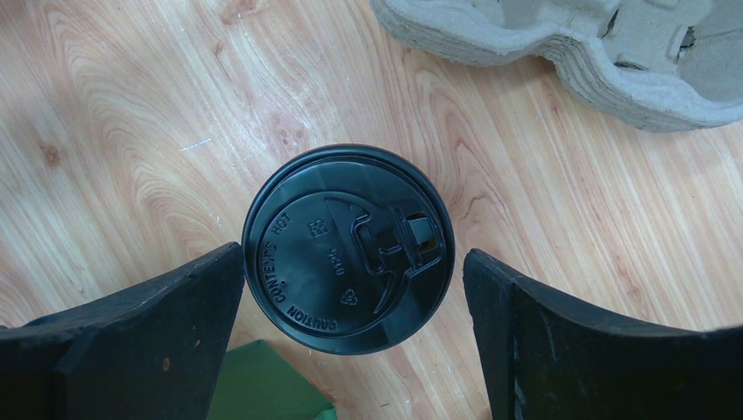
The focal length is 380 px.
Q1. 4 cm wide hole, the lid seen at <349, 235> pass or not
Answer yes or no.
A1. no

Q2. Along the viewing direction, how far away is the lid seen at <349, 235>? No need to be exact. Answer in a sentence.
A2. I'd estimate 13 cm.

